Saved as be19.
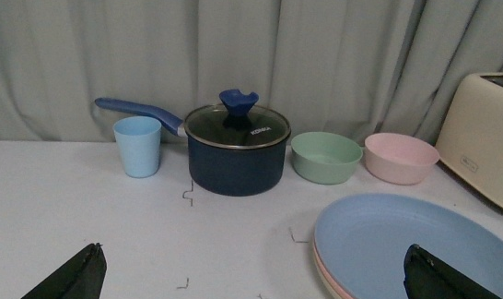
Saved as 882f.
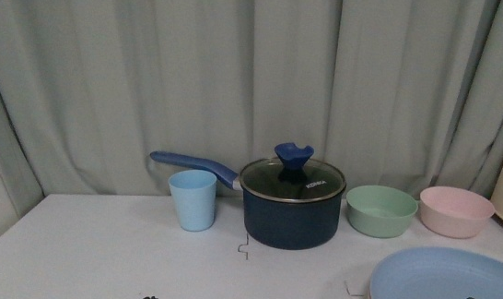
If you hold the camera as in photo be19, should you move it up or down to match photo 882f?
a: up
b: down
a
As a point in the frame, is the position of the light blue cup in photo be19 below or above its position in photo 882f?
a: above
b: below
a
